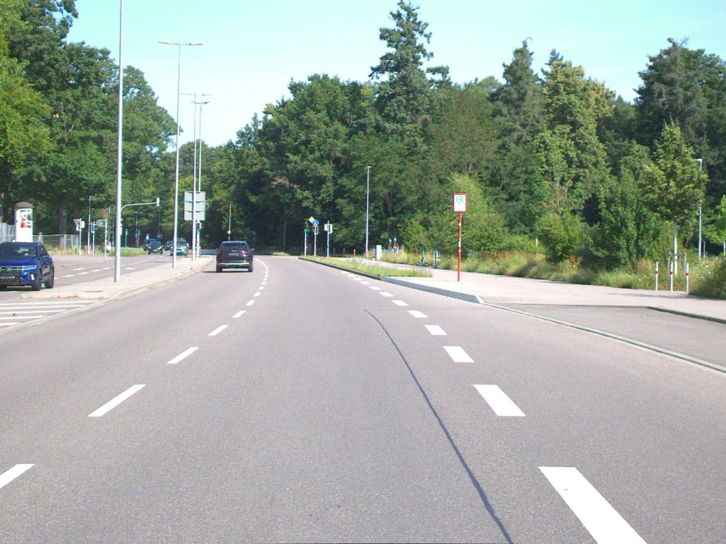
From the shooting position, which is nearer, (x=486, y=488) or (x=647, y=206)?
(x=486, y=488)

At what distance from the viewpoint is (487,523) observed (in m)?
8.30

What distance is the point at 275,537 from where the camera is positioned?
311 inches

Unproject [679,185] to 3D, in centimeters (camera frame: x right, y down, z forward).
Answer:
(1114, -304, 5471)

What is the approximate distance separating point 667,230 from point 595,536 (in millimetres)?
54136

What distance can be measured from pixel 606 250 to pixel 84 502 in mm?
55093

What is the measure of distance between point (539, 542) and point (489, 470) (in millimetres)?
2403

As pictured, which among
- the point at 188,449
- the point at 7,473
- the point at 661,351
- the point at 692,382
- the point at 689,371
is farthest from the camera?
the point at 661,351

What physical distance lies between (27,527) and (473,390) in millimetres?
7707

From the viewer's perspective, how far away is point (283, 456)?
10778 millimetres

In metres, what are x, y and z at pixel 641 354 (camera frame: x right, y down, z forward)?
(3.65, 1.08, 20.36)

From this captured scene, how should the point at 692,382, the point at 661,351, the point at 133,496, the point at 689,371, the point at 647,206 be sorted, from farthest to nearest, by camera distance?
1. the point at 647,206
2. the point at 661,351
3. the point at 689,371
4. the point at 692,382
5. the point at 133,496

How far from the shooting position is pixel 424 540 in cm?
786

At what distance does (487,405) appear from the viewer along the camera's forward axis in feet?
46.1

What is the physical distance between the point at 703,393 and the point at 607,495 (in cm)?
663

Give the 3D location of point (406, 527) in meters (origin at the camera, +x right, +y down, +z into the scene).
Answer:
(0.23, 1.35, 8.23)

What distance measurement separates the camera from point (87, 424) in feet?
41.5

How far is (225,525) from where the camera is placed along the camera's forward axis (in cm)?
819

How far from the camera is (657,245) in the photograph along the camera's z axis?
60.4 meters

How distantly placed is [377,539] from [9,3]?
5969 centimetres

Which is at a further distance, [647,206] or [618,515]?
[647,206]

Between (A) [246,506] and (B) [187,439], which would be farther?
(B) [187,439]

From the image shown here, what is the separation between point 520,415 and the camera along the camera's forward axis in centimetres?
1328
